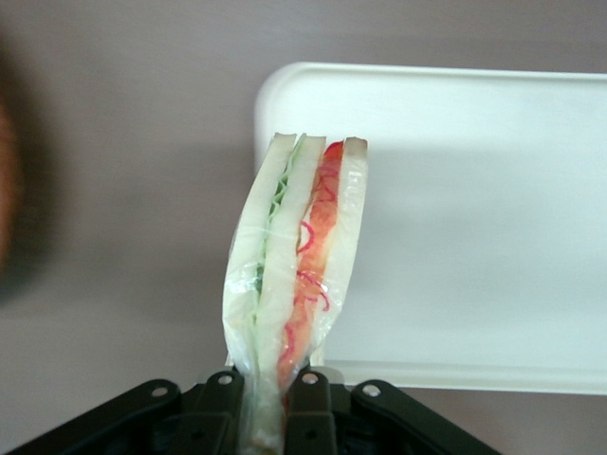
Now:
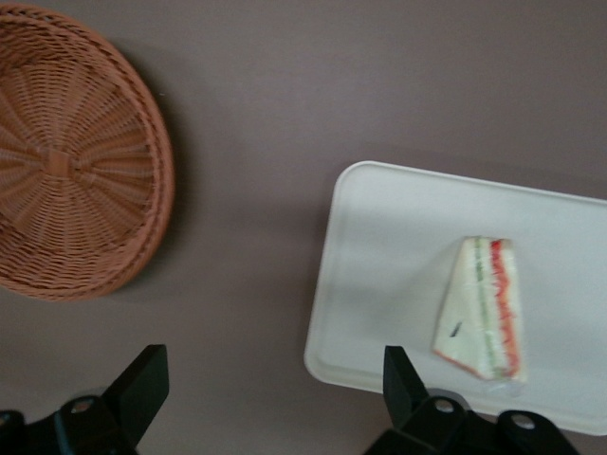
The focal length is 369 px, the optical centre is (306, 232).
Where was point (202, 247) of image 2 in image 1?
[91, 231]
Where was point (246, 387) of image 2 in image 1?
hidden
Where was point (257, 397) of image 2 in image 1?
hidden
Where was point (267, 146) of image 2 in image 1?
[148, 63]
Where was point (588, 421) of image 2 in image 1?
out of view
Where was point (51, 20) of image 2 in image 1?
out of view
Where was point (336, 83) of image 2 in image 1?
out of view
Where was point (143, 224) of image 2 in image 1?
out of view
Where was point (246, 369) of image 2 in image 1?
[191, 378]
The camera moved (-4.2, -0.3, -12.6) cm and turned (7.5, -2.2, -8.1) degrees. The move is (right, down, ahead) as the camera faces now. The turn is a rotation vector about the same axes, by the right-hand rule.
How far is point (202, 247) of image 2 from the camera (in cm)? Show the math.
Match in image 1: (91, 231)
Lens distortion: small
Corrected for the turn = (91, 231) rotated by (-7.5, 2.2, 8.1) degrees = (108, 250)
Disparity in x = 108 − 202 = -94 px
Pixels from centre = 108 − 306 = -198 px
Depth = (focal length × move right − pixels from centre × move ahead) / disparity = (369 × (-4.2) − (-198) × (-12.6)) / (-94) = (-1549.8 − 2494.8) / (-94) = -4044.6 / (-94) = 43.0 cm
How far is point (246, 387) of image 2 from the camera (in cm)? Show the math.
Match in image 1: hidden, so can't triangulate
Depth by eye ≈ 46.3 cm
